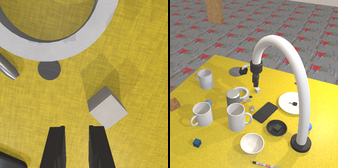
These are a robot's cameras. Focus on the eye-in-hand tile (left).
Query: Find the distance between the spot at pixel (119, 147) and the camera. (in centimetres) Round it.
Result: 18 cm
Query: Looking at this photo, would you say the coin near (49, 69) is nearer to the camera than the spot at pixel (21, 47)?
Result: no
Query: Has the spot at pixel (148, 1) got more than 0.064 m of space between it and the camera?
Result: yes
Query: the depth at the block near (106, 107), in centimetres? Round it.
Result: 14 cm
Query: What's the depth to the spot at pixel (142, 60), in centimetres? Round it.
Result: 16 cm
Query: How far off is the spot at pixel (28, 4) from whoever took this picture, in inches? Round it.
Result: 5 in
